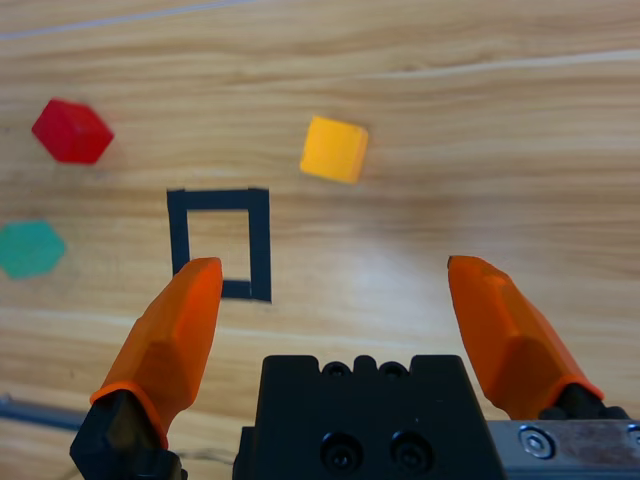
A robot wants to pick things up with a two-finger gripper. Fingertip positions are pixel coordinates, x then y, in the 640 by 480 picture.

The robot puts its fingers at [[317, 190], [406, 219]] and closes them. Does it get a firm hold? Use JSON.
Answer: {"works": false, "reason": "slips"}

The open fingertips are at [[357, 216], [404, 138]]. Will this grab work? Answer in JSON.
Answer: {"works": false, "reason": "slips"}

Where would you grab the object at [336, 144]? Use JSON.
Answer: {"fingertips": [[317, 191], [357, 111]]}

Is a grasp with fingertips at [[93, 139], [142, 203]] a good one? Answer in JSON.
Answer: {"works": false, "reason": "finger_hits_object"}

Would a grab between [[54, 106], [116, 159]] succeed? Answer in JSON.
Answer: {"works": true}

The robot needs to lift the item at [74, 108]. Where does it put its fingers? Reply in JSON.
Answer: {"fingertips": [[84, 180], [96, 94]]}

